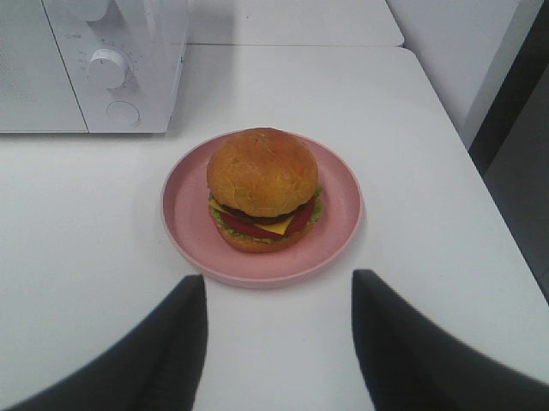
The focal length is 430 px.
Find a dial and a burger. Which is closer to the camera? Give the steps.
Dial: at (109, 70), depth ≈ 43.5 cm
Burger: at (262, 173), depth ≈ 36.5 cm
Depths: 36.5 < 43.5
Answer: burger
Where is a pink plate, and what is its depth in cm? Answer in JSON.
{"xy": [193, 233], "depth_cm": 42.6}
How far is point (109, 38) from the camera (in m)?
0.427
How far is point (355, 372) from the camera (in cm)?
34.8
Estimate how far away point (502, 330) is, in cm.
37.8
